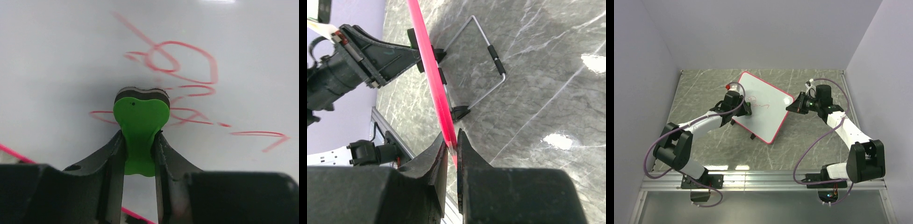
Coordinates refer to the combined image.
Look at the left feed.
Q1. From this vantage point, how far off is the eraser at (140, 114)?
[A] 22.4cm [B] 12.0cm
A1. B

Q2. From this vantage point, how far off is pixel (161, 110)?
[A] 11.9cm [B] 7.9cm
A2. A

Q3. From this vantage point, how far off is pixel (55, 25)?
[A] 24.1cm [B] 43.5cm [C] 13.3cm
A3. C

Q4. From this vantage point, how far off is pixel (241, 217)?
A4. 3.0cm

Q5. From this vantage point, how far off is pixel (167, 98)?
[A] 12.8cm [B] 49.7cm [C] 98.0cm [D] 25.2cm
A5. A

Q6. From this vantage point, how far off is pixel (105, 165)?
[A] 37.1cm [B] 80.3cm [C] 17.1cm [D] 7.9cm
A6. D

